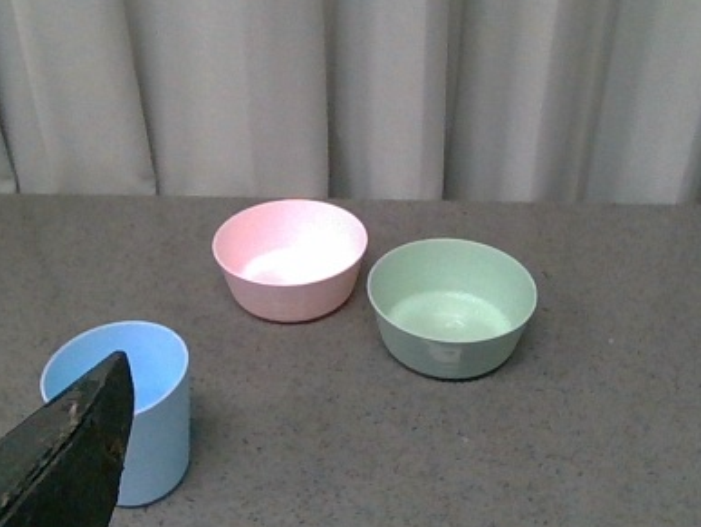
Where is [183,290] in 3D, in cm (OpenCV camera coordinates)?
(-13.6, 2.2, 59.2)

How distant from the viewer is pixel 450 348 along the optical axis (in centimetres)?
47.8

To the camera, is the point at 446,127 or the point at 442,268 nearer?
the point at 442,268

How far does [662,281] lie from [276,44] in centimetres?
38.4

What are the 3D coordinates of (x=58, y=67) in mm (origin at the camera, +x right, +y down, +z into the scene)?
(-259, -174, 629)

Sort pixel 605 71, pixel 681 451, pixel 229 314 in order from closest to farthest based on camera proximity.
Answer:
pixel 681 451
pixel 229 314
pixel 605 71

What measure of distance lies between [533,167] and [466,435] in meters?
0.327

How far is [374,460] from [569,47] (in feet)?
1.356

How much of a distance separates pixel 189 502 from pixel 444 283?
9.94 inches

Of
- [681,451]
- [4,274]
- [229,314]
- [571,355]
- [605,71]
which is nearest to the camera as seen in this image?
[681,451]

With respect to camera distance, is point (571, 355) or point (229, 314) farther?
point (229, 314)

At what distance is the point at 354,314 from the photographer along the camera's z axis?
1.855ft

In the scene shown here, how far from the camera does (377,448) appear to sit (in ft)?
1.496

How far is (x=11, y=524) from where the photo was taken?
7.2 centimetres

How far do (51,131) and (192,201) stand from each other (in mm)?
147

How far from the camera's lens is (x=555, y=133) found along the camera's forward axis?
2.267 ft

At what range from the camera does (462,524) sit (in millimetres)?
411

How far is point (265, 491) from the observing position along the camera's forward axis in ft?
1.412

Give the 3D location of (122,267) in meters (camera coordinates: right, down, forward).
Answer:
(-0.195, 0.003, 0.620)

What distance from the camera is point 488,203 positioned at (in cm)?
70.7

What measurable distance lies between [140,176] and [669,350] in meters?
0.506

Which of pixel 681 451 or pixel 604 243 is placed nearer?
pixel 681 451

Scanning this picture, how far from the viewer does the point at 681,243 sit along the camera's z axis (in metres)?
0.646
